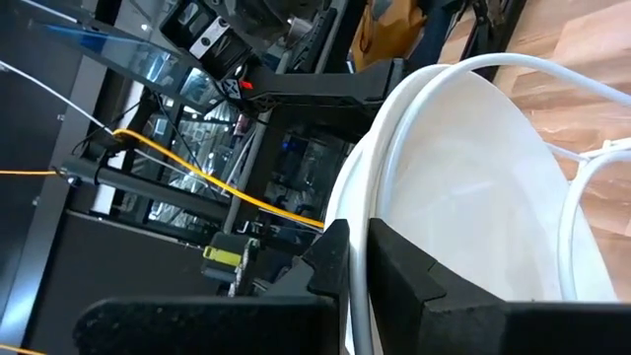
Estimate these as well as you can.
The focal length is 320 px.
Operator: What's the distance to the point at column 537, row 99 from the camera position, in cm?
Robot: The point at column 537, row 99 sits about 36.5 cm away.
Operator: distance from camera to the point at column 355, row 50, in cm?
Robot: That's 133.0 cm.
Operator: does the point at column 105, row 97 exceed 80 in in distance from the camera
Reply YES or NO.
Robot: YES
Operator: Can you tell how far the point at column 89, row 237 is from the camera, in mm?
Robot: It's about 3253 mm away.
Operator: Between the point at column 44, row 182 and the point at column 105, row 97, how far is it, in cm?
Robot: 104.0 cm or so.
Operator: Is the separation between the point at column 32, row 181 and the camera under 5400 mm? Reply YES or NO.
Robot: YES
